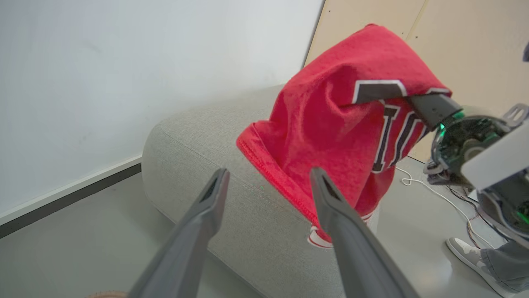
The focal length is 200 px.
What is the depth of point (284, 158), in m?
0.180
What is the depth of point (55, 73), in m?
0.426
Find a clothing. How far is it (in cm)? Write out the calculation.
Location: (344, 127)
Edge pixels: (283, 195), (417, 55)
Span in the image = √((417 − 283)² + (195 − 55)²) = 194 px
Real span ≈ 15.8 cm
Distance from the camera = focal length × real span / span in the image = 200 × 15.8 / 194 = 16.3 cm
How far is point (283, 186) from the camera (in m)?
0.175
